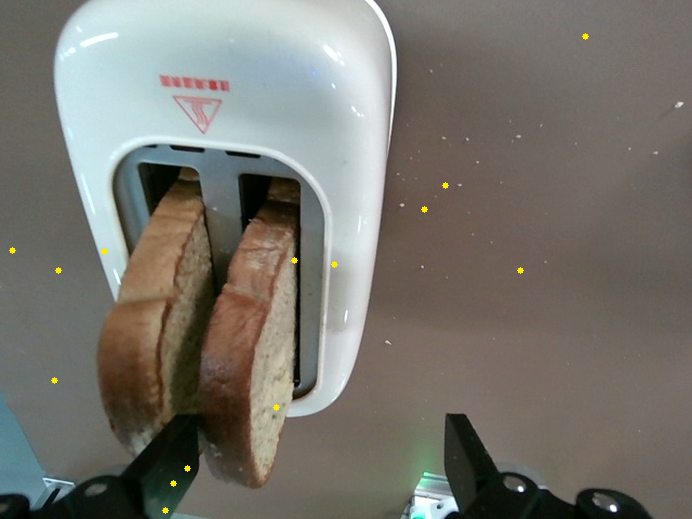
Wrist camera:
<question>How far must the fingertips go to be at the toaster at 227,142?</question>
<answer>Right now, the toaster at 227,142 is 11.3 centimeters from the gripper tips.</answer>
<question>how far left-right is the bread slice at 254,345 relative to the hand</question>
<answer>The side-to-side move that centers the gripper on the bread slice at 254,345 is 2.2 centimeters left.</answer>
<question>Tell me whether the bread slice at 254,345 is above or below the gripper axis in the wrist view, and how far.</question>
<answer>From the hand camera's perspective, the bread slice at 254,345 is offset from the gripper centerline by 3.6 centimeters up.</answer>
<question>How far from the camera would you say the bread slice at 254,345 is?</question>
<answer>From where the picture was taken, the bread slice at 254,345 is about 14.4 centimeters away.</answer>
